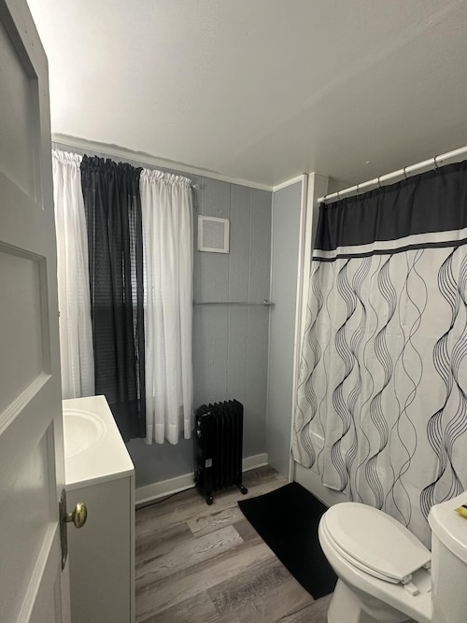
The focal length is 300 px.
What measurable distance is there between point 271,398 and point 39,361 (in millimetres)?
1966

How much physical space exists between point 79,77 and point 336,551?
6.74 feet

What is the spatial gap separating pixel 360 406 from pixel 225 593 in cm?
114

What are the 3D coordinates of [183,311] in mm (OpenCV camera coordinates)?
(-312, 11, 1866)

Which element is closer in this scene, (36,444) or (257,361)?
(36,444)

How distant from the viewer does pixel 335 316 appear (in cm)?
181

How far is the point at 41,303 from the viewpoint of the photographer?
22.9 inches

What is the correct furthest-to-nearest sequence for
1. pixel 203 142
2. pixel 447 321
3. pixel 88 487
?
pixel 203 142 → pixel 447 321 → pixel 88 487

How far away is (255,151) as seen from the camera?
1696 millimetres

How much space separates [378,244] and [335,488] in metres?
1.47

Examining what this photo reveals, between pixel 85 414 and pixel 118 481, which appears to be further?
pixel 85 414

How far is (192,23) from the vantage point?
923mm

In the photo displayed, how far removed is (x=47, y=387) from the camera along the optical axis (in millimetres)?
577

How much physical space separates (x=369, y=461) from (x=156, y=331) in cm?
143

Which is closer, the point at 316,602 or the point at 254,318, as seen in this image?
the point at 316,602

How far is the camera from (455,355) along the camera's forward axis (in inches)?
48.9

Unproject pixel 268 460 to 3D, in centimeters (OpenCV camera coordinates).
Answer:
(29, 124, 237)

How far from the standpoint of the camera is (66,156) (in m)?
1.57

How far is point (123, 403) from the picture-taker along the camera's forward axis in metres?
1.80

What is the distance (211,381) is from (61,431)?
146 cm

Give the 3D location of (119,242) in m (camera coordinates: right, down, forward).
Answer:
(-0.64, -0.38, 1.70)

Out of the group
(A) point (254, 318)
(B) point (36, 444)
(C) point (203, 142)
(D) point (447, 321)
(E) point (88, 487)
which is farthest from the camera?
(A) point (254, 318)

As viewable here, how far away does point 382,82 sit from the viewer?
112 centimetres
